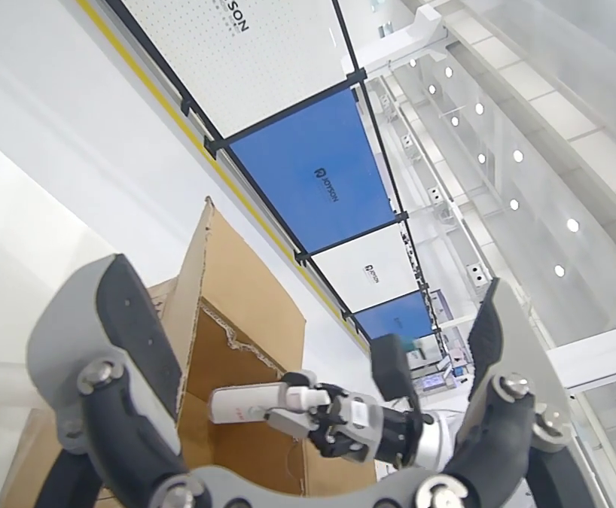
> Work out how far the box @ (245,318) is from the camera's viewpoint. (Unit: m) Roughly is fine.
It's about 0.49 meters away.
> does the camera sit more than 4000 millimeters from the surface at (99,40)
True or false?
False
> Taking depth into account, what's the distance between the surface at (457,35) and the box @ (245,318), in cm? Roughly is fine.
Around 779 centimeters, point to point.
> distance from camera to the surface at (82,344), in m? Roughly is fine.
The camera is 0.08 meters from the surface at (82,344).
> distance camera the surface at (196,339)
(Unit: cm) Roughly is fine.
About 46 centimeters.
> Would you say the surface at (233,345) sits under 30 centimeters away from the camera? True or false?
False
